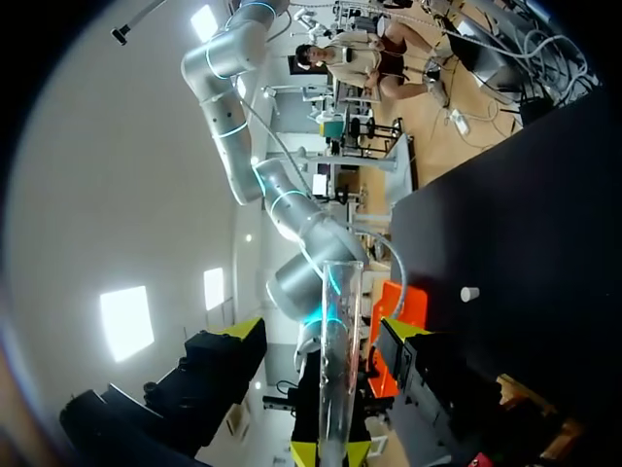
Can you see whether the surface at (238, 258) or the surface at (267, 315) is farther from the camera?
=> the surface at (267, 315)
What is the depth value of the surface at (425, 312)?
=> approx. 39cm
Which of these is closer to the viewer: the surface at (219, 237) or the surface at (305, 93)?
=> the surface at (219, 237)
